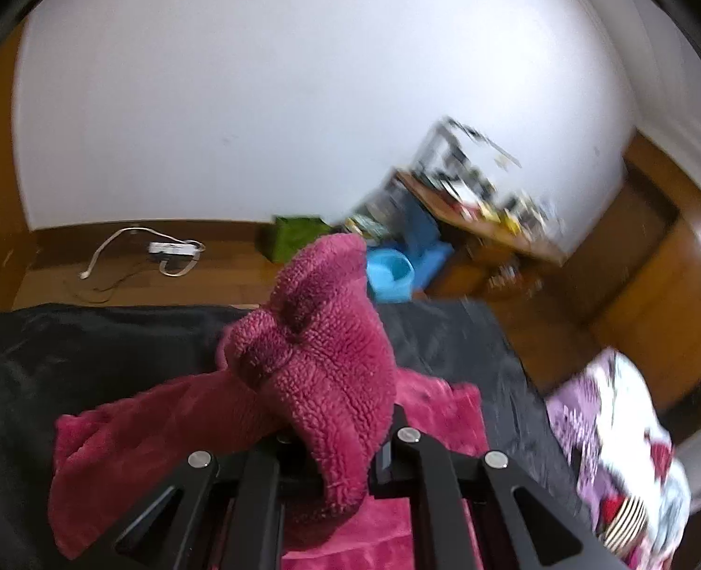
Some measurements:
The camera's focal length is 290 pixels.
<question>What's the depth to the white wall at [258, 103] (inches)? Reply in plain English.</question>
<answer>The white wall at [258, 103] is at a depth of 42.6 inches.</answer>
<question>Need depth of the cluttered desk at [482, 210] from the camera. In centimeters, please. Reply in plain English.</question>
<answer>Along the camera's viewing axis, the cluttered desk at [482, 210] is 168.4 centimeters out.</answer>
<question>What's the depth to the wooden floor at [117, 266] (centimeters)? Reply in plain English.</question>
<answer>The estimated depth of the wooden floor at [117, 266] from the camera is 119.4 centimeters.</answer>
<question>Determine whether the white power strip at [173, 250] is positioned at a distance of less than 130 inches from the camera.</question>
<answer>yes</answer>
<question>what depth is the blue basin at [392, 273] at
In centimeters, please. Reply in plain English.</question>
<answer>The distance from the camera to the blue basin at [392, 273] is 168.5 centimeters.</answer>
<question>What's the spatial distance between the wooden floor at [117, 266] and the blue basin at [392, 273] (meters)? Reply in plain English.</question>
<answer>Measured in 3D, the distance from the wooden floor at [117, 266] to the blue basin at [392, 273] is 1.583 meters.</answer>
